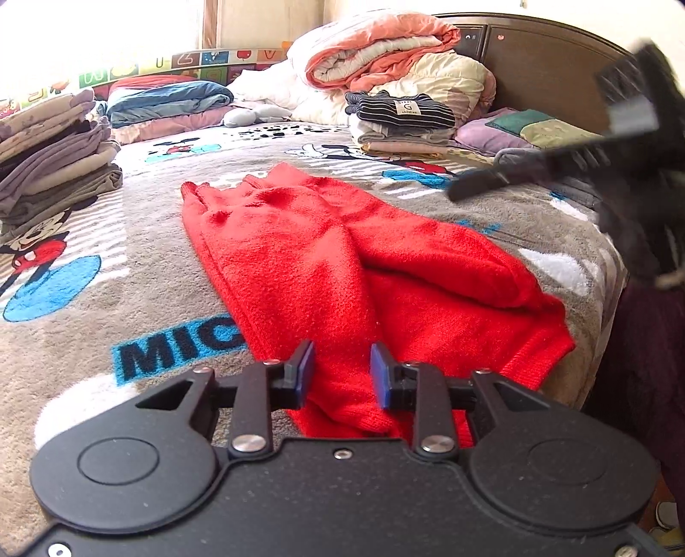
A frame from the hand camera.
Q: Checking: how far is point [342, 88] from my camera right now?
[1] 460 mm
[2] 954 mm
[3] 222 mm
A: 2
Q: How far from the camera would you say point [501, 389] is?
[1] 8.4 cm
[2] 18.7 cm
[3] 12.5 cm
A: 1
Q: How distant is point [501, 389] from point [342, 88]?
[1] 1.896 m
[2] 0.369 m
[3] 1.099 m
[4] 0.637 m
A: 3
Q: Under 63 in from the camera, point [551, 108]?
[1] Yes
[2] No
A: 1
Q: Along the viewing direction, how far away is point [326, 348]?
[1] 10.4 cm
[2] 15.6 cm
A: 2
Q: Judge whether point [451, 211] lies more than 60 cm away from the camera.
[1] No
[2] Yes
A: 1
